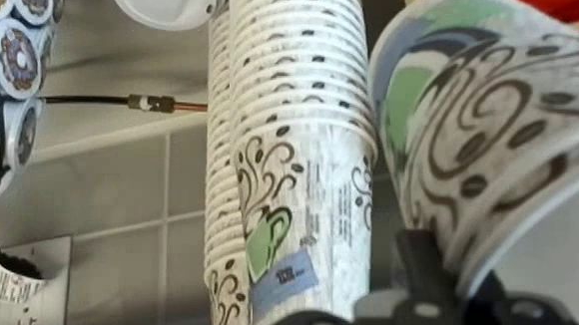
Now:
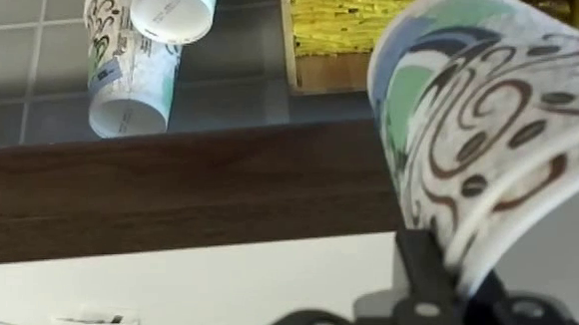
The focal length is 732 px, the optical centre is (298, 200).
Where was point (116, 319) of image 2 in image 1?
out of view
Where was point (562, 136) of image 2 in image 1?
moved
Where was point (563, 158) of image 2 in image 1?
moved
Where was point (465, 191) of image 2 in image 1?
moved
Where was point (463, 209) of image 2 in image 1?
moved
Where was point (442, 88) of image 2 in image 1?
moved
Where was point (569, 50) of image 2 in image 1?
moved
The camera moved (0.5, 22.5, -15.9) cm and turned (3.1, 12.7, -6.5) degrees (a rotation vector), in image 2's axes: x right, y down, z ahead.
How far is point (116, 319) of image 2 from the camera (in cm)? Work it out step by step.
Same point in image 1: out of view, so can't triangulate
Estimated depth: about 33.8 cm
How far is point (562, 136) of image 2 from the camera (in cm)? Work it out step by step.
Same point in image 1: it moved, so can't triangulate
Estimated depth: about 13.8 cm
